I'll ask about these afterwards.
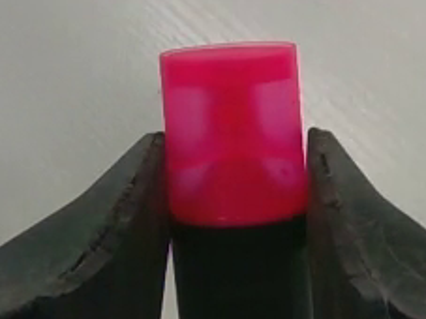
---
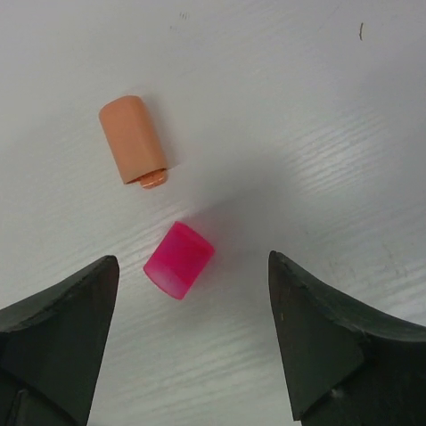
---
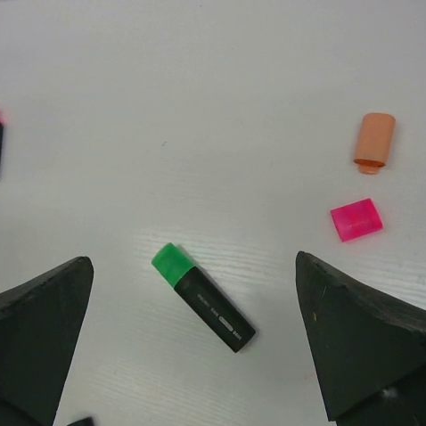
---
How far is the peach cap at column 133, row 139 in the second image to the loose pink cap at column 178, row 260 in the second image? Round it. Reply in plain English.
About 6 centimetres, straight-line.
